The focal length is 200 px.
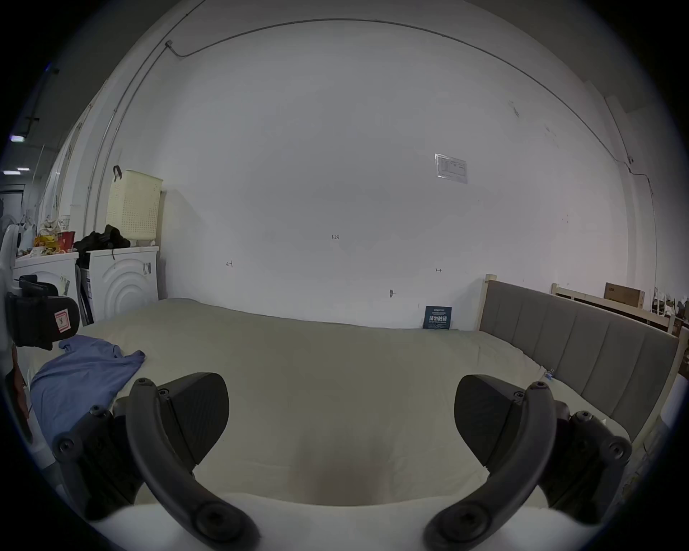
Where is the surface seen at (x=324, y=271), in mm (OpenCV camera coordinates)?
(-112, -24, 1114)

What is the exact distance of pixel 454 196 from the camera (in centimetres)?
104.8

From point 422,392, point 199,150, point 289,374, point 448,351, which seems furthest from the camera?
point 199,150

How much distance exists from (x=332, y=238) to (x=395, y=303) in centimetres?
50.5

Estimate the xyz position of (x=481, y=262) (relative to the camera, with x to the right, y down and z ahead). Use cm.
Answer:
(84.9, -8.7, 108.0)

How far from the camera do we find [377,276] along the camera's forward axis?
110.9cm

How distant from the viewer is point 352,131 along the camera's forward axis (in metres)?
1.021

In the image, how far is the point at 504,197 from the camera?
3.378 feet

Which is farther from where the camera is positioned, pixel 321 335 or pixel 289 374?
pixel 321 335

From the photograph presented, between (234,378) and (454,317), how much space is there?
1178mm

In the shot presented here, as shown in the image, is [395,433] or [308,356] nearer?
[395,433]

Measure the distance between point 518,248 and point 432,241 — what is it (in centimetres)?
69.6

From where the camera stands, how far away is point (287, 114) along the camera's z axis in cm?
101.3

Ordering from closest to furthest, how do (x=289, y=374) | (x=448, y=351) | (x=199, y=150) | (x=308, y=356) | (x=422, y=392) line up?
(x=422, y=392), (x=289, y=374), (x=308, y=356), (x=448, y=351), (x=199, y=150)

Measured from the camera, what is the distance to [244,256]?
1119 mm

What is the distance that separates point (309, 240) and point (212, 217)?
0.677 meters

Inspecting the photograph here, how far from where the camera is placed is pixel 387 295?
1.119 meters

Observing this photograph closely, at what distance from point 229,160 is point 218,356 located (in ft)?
3.876

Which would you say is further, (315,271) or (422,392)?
(315,271)

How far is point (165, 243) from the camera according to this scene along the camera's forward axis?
3.698ft

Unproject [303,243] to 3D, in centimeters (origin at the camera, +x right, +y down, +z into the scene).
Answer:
(-22.5, -17.9, 110.2)

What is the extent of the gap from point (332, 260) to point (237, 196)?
719 mm

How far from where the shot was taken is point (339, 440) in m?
0.338
